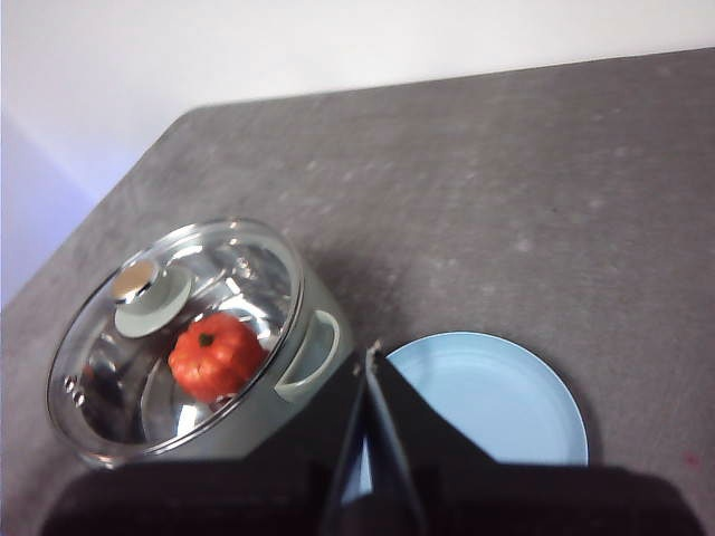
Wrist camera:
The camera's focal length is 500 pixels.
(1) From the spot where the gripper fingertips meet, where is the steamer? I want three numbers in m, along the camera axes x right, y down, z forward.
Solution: (-0.050, 0.027, 0.254)
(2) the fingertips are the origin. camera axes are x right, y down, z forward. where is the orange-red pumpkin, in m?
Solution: (-0.129, 0.048, 0.297)
